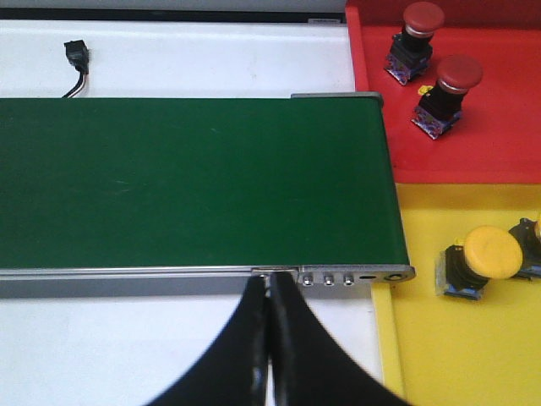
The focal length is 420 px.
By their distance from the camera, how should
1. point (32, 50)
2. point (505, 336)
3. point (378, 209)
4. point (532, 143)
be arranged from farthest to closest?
point (32, 50)
point (532, 143)
point (505, 336)
point (378, 209)

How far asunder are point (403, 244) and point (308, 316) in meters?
0.224

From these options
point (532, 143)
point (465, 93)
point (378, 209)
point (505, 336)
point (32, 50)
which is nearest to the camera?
point (378, 209)

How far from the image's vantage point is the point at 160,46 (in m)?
0.480

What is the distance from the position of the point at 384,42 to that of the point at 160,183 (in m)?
0.320

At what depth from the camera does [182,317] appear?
0.338 meters

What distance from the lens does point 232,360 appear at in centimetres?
7.3

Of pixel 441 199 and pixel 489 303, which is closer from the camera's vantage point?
pixel 489 303

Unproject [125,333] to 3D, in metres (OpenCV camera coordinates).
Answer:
(-0.113, 0.111, 0.332)

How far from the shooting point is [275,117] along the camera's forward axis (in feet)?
1.128

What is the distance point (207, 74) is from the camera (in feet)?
1.516

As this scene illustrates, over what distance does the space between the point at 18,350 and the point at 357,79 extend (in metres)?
0.379

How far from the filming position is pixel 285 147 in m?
0.331

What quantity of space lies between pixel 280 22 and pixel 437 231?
304 millimetres

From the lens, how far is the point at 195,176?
1.041 ft

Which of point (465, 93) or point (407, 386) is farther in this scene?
point (465, 93)

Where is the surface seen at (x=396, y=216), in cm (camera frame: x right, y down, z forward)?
(9.3, 1.7, 30.5)

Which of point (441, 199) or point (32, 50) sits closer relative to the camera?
point (441, 199)

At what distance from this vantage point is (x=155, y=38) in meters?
0.487

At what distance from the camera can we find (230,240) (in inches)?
11.55

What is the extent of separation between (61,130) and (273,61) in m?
0.241

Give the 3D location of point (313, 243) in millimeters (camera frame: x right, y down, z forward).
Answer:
(32, 35, 293)

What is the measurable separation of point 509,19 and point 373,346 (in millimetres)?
402
